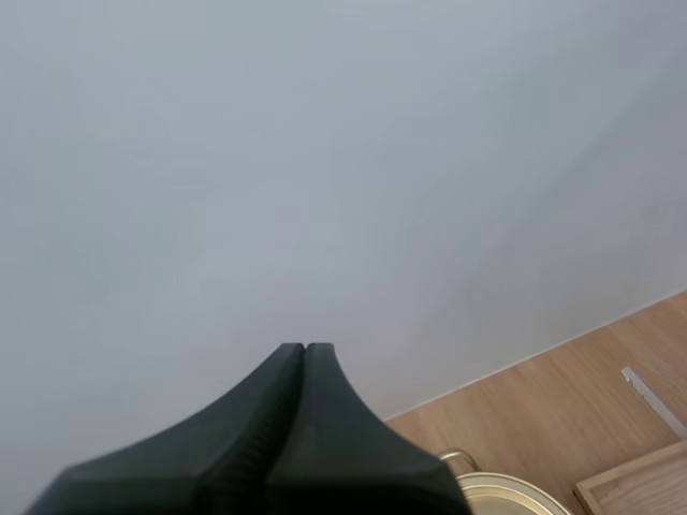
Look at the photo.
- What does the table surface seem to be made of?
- It seems to be made of wood, or a wood-look laminate.
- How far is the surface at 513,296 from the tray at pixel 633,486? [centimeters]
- ~21.7 centimetres
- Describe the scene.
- Dark gripper fingers reach in from the bottom of a tilted view, over a wood-grain surface beside a plain pale wall. A round gold-coloured item with a handle and the corner of a wooden tray or box are partly in view at the bottom. A pale strip lies on the surface at the right.
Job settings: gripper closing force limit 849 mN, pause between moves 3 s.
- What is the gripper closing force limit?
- The gripper closing force limit is 849 mN.
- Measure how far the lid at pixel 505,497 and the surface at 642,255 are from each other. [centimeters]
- ~29.7 centimetres
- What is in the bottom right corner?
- A wooden tray or box
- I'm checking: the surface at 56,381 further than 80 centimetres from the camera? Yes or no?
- no
